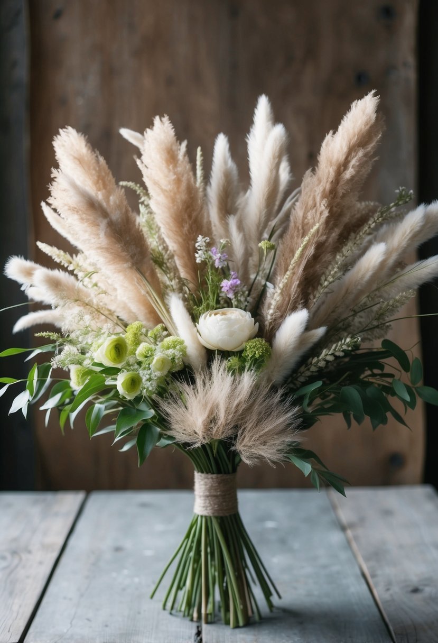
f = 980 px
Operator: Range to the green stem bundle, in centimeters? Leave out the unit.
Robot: 111.1
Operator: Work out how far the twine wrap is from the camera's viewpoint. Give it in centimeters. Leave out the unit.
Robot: 111.2
